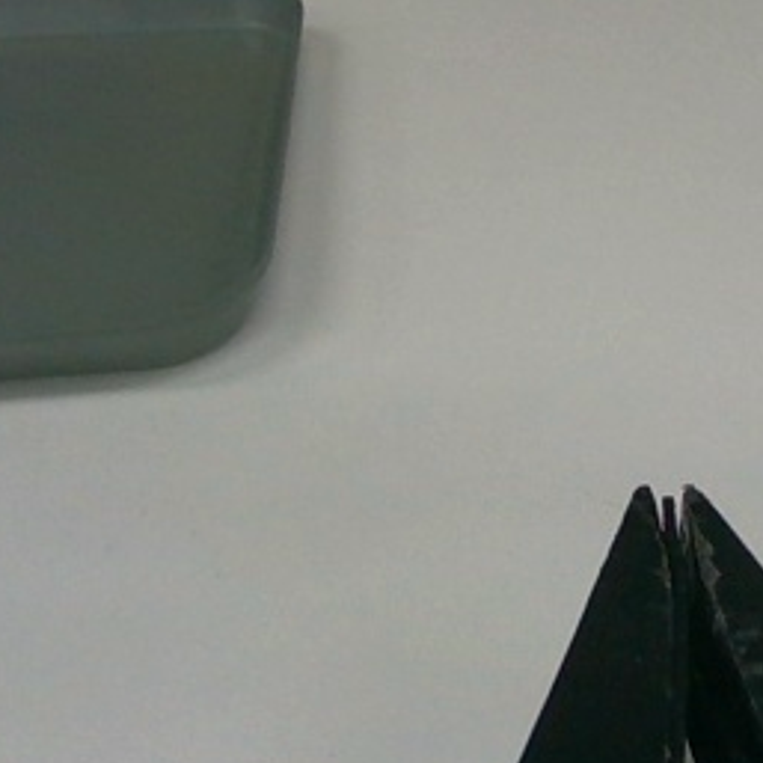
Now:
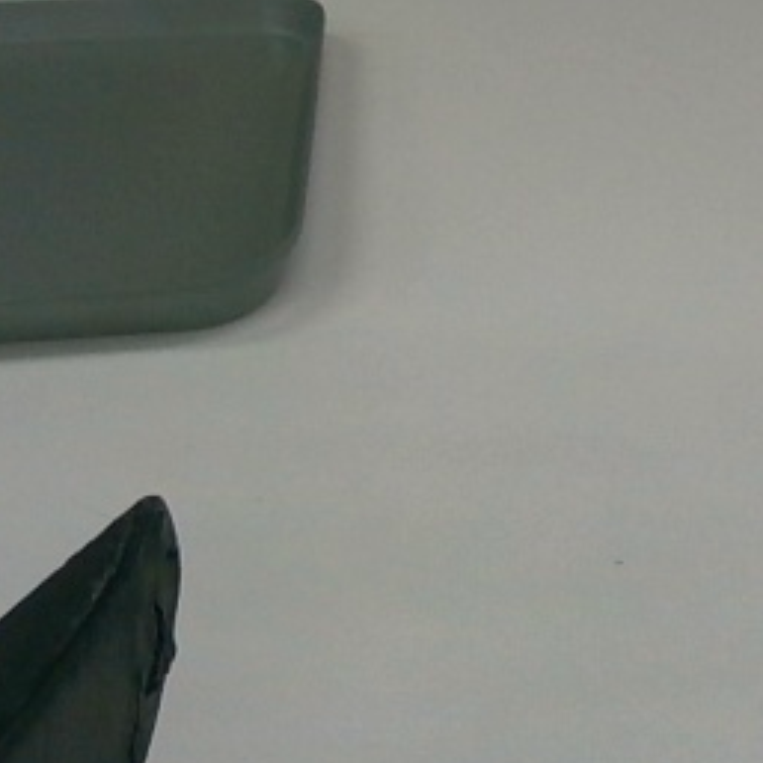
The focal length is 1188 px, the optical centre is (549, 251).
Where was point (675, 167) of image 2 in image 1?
[681, 176]
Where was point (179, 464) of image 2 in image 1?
[132, 531]
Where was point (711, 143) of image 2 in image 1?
[719, 149]
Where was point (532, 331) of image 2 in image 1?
[527, 368]
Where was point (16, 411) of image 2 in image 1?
out of view
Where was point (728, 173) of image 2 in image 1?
[739, 182]
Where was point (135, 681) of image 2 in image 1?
on the gripper
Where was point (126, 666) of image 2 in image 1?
on the gripper
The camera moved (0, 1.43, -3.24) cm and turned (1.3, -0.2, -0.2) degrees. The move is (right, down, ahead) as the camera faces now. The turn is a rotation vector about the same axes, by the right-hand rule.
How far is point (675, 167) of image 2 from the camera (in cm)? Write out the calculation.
In image 1: (681, 176)
Lens distortion: small
Corrected for the turn = (681, 176) rotated by (-1.3, 0.2, 0.2) degrees = (685, 203)
Shift in y = 203 - 167 = 36 px
Pixels from centre = 203 - 251 = -48 px
Depth = (focal length * move down - pixels from centre * move ahead) / shift = (1188 * 1.43 - (-48) * (-3.24)) / 36 = (1698.84 - 155.52) / 36 = 1543.32 / 36 = 42.9 cm
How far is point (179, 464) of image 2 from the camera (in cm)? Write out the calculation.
In image 1: (132, 531)
Lens distortion: small
Corrected for the turn = (132, 531) rotated by (-1.3, 0.2, 0.2) degrees = (133, 558)
Shift in y = 558 - 464 = 94 px
Pixels from centre = 558 - 251 = 307 px
Depth = (focal length * move down - pixels from centre * move ahead) / shift = (1188 * 1.43 - 307 * (-3.24)) / 94 = (1698.84 - (-994.68)) / 94 = 2693.52 / 94 = 28.7 cm
